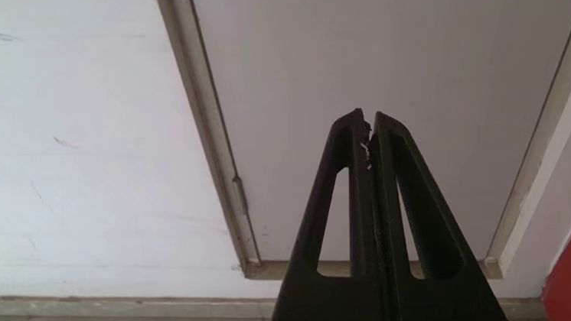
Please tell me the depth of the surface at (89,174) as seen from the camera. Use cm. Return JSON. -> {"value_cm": 88.8}
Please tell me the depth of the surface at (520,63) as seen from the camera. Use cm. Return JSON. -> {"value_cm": 67.5}
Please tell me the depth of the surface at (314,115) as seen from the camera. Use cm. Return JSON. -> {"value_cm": 78.2}
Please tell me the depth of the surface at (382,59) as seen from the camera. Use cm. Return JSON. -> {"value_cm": 69.0}
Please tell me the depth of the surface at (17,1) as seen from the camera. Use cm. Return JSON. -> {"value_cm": 63.8}
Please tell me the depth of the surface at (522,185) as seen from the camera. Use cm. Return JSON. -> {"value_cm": 86.0}
